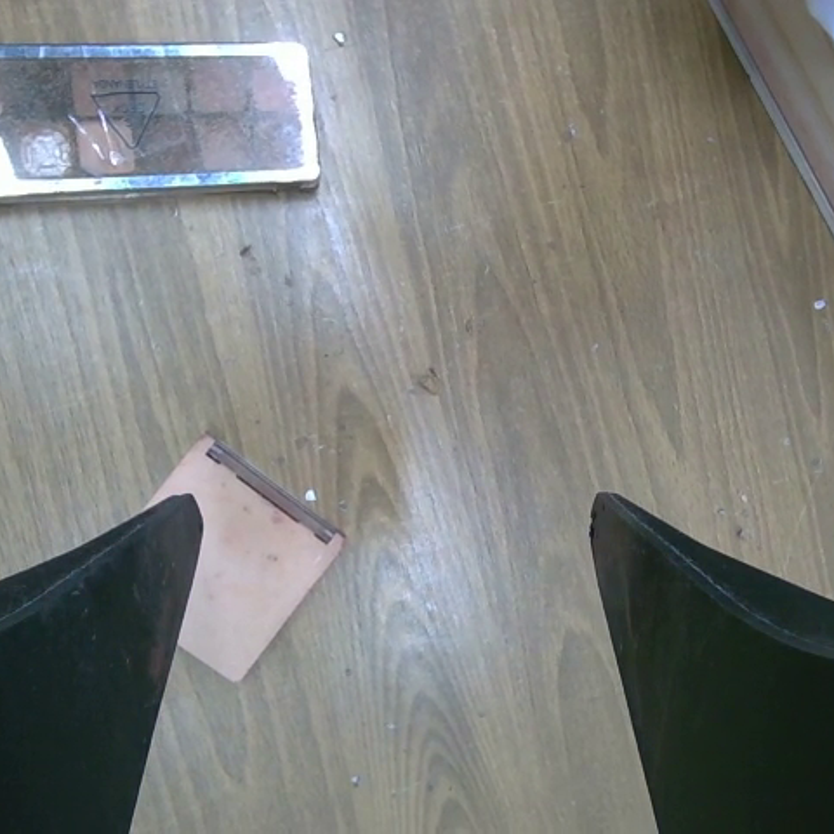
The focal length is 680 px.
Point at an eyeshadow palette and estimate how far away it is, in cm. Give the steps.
Pixel: (30, 122)
Opposite edges: (116, 45), (124, 194)
Span in the image = sqrt((124 - 116)^2 + (194 - 45)^2) = 149 px
Physical span: about 5.2 cm
Depth = focal length * physical span / span in the image = 680 * 5.2 / 149 = 23.7 cm
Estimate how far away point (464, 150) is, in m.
0.28
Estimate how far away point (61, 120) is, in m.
0.24
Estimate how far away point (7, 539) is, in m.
0.24
